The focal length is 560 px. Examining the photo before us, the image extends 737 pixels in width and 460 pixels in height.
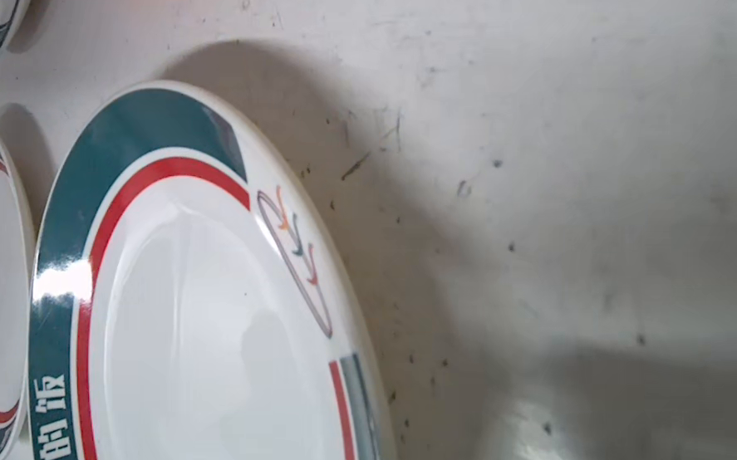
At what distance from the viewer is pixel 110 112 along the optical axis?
17.9cm

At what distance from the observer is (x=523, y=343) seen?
0.117 metres

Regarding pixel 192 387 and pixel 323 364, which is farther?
pixel 192 387

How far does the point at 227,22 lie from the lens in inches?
6.84

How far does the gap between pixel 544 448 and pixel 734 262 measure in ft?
0.156

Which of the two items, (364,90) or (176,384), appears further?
(176,384)

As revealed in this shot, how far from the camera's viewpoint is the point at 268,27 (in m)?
0.160

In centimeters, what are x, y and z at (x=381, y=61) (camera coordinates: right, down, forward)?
(0.3, -3.9, 13.4)

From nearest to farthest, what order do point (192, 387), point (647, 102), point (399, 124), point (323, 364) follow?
1. point (647, 102)
2. point (399, 124)
3. point (323, 364)
4. point (192, 387)

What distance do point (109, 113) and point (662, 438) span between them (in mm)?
171

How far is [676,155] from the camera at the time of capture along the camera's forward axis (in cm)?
9.7

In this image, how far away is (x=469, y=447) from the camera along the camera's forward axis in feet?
0.416

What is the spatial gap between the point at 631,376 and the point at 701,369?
0.036ft

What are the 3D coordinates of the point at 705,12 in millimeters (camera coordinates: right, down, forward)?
(53, -33, 92)

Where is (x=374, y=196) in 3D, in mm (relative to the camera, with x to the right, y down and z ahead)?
(1, -8, 138)

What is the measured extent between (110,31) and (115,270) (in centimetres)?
9.7

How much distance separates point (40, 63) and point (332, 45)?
8.78 inches

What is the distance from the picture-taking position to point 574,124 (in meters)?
0.107

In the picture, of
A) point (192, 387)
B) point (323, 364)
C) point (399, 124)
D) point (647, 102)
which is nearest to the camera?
point (647, 102)

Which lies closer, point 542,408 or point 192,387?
point 542,408

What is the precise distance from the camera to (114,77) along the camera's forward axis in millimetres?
229

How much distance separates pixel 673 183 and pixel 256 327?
117 mm

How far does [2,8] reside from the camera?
1.008 ft
